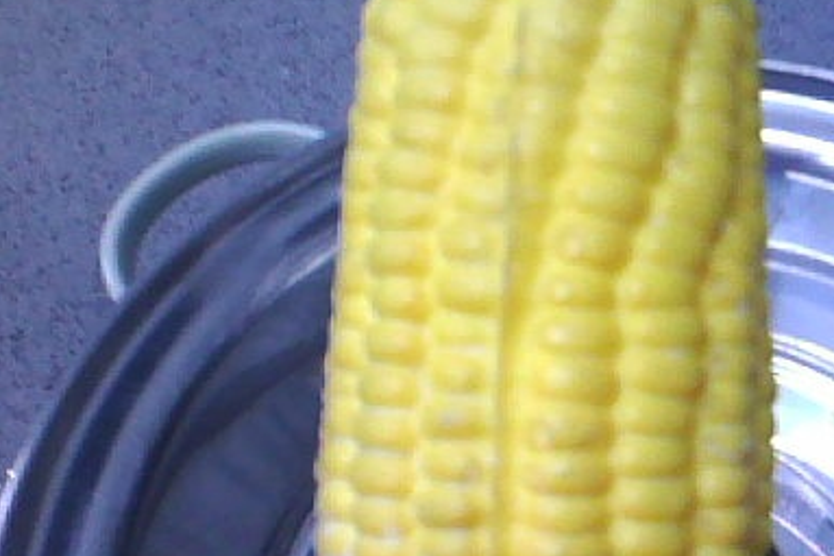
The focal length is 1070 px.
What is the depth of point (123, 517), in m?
0.216
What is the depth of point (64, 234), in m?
0.428
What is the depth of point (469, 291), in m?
0.087
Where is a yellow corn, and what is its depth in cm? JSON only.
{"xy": [547, 474], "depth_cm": 8.6}
